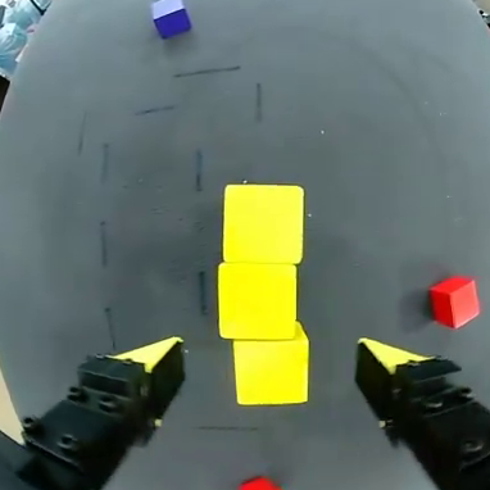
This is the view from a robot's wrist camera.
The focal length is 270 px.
[request] Width across the yellow cube at (263, 214), please. Answer in a sentence.
[reply] For the yellow cube at (263, 214), the width is 3.0 cm.
[request] Checking: how far is the yellow cube at (263, 214) from my camera right now? Answer in a sentence.
[reply] The image puts the yellow cube at (263, 214) at a depth of 10.3 cm.
[request] What's the depth to the red cube at (454, 298)? Answer in a sentence.
[reply] The red cube at (454, 298) lies at roughly 16.2 cm from the camera.
[request] What's the spatial distance between the red cube at (454, 298) and the yellow cube at (263, 214)? Answer in a sentence.
[reply] The red cube at (454, 298) and the yellow cube at (263, 214) sit about 15.9 cm from each other.
